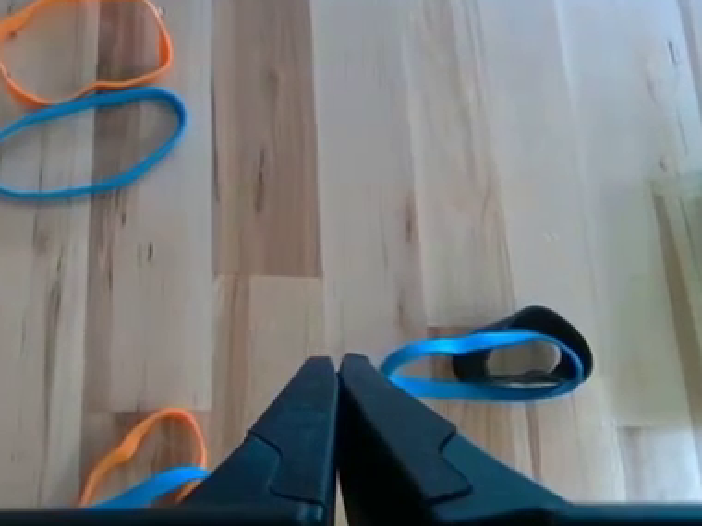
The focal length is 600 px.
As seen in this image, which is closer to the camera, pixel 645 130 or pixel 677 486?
pixel 677 486

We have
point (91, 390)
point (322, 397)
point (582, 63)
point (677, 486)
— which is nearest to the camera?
point (322, 397)

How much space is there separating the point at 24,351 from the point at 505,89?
23.8 cm

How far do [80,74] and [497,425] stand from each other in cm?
21.3

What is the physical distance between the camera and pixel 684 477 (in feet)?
0.921

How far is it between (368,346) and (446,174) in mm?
86

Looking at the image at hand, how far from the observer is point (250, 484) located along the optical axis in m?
0.059

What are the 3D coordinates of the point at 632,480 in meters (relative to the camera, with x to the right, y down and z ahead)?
(0.120, 0.094, 0.269)

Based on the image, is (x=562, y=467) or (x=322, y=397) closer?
(x=322, y=397)

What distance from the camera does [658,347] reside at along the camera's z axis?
0.293 metres

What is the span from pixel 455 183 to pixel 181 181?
12.0cm

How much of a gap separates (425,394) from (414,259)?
55 mm

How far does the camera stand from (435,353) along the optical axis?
0.748 ft

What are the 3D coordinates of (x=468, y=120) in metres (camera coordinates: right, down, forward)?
(0.052, -0.065, 0.282)

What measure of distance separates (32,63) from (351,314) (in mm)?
152

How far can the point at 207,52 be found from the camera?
23.9 centimetres

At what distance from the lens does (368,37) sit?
0.271m

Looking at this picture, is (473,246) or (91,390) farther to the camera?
(473,246)

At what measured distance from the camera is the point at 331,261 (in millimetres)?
238

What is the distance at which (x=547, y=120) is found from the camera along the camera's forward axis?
301 millimetres

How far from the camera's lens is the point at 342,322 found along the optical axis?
0.766 ft

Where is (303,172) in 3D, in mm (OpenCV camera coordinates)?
(-20, -36, 243)

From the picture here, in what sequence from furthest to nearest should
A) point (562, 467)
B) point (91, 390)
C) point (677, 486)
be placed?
point (677, 486)
point (562, 467)
point (91, 390)
